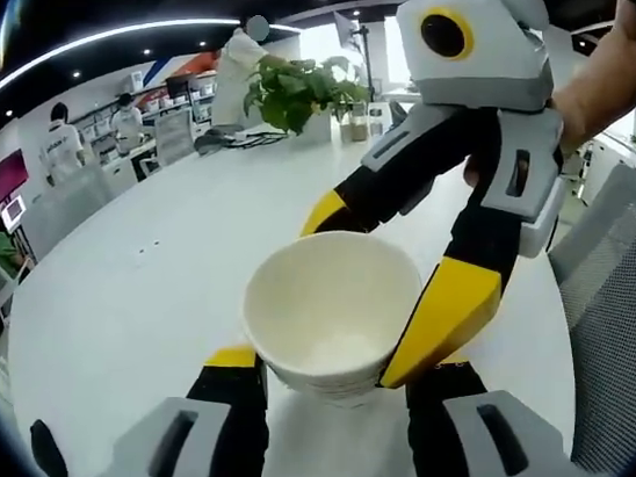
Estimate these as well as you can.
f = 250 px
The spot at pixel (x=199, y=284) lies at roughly 277 mm from the camera.
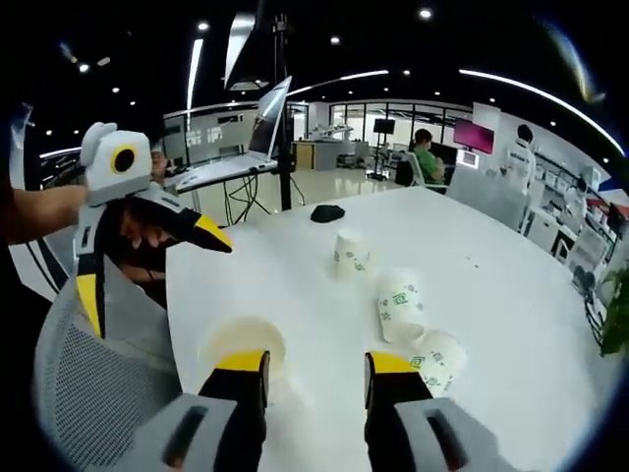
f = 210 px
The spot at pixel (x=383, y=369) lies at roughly 91 mm from the camera.
